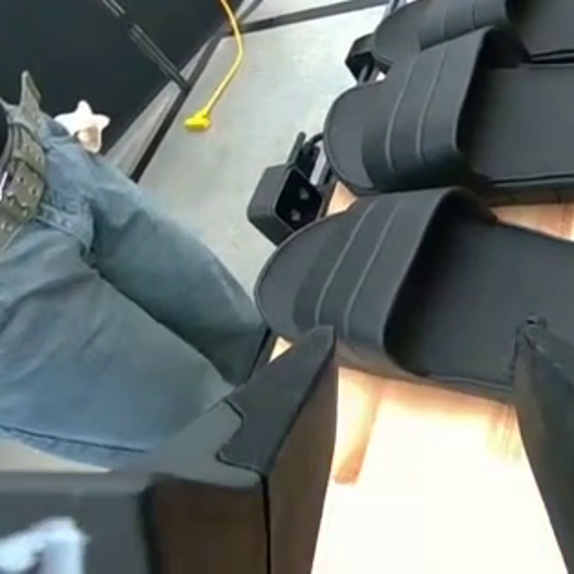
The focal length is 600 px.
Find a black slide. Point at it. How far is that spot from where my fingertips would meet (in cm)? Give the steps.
Where the fingertips would meet: at (423, 350), depth ≈ 10.9 cm
Black slide: at (410, 273), depth ≈ 31.3 cm
Forward = object depth - fingertip depth = 31.3 - 10.9 = 20.4 cm
Right of the fingertips ≈ 1.3 cm
Down from the fingertips ≈ -0.6 cm
Straight-line distance = sqrt(forward^2 + right^2 + down^2) = sqrt(20.4^2 + 1.3^2 + (-0.6)^2) = 20.5 cm
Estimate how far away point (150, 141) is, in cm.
225.5
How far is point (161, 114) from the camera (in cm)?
229.6
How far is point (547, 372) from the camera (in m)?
0.09
